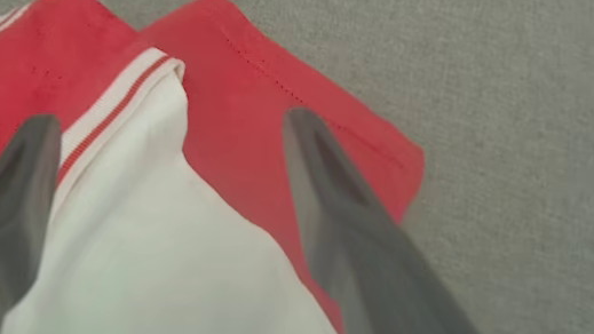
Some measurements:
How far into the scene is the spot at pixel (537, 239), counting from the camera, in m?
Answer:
0.241 meters.
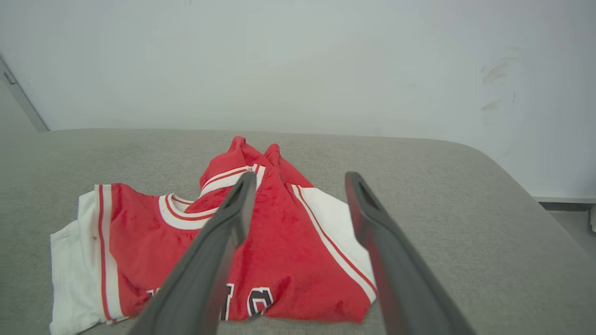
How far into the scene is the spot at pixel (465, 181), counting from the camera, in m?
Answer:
0.357 meters.
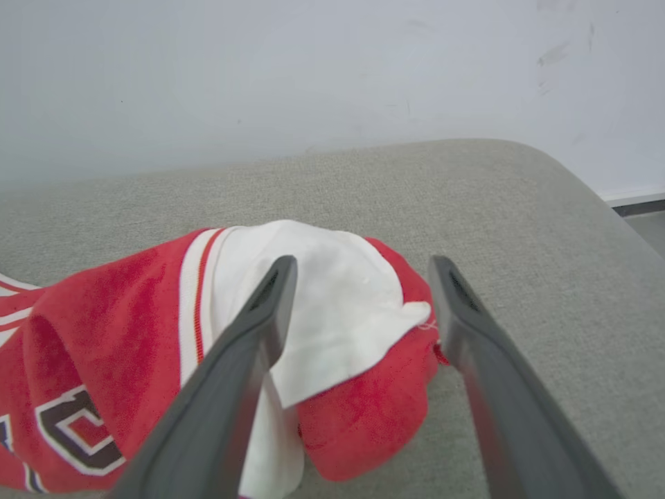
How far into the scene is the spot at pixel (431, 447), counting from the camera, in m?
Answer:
0.150 meters.
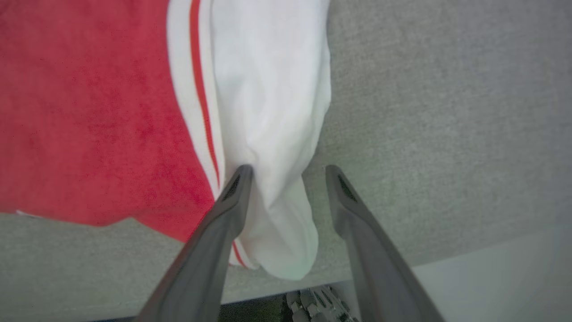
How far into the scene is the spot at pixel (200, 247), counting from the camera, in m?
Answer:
0.068 meters.
